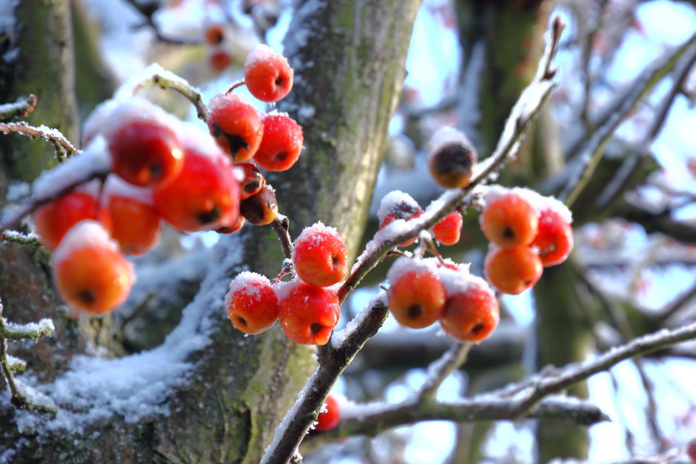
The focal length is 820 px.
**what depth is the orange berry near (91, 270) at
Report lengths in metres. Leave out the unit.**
0.174

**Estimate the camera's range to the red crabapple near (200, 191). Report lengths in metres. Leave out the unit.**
0.184

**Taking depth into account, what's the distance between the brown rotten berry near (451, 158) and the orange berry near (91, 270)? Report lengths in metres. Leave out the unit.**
0.088

